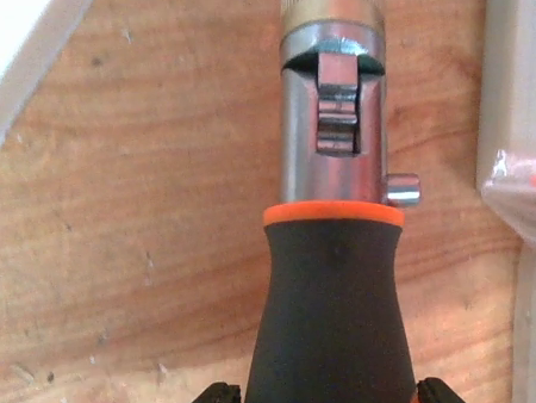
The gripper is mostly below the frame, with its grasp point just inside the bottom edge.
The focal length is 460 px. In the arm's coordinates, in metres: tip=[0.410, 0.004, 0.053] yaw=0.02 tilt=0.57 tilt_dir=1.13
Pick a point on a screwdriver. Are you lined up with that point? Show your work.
Screwdriver: at (329, 316)
Where the gripper would land: (329, 401)
Error right in the picture: about -0.004 m
Error up in the picture: about 0.019 m
Picture right, in the arm's axes = (cos(yaw), sin(yaw)) = (cos(0.02), sin(0.02)) = (1.000, 0.020)
Picture up, in the arm's axes = (-sin(yaw), cos(yaw)) = (-0.020, 1.000)
Move = error right * picture right + error up * picture up = -0.004 * (1.000, 0.020) + 0.019 * (-0.020, 1.000) = (-0.004, 0.019) m
Goal = tip + move = (0.410, 0.004) + (-0.004, 0.019) = (0.406, 0.023) m
Distance to move = sqrt((-0.004)^2 + 0.019^2) = 0.019 m
Lined up (within 0.02 m)? 0.019 < 0.02, so yes
